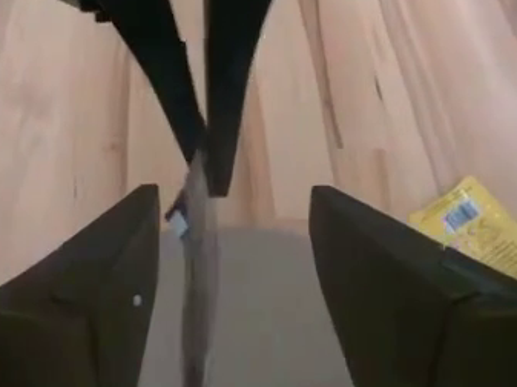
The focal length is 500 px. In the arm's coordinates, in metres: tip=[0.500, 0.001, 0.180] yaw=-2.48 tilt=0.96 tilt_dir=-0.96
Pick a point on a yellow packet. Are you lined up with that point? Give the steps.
Yellow packet: pixel (465, 220)
Where the gripper would land if lowered straight down: (186, 355)
Gap right in the image: about 0.176 m
Gap up in the image: about 0.080 m
Image right, in the arm's axes = (cos(yaw), sin(yaw)) = (cos(-2.48), sin(-2.48)) = (-0.789, -0.614)
Image up, in the arm's axes = (-sin(yaw), cos(yaw)) = (0.614, -0.789)
Move = gap right * image right + gap up * image up = 0.176 * (-0.789, -0.614) + 0.080 * (0.614, -0.789) = (-0.090, -0.171) m
Goal = tip + move = (0.500, 0.001) + (-0.090, -0.171) = (0.410, -0.170) m
Distance to move = sqrt((-0.090)^2 + (-0.171)^2) = 0.193 m
Lined up (within 0.02 m)? 0.193 >= 0.02, so no
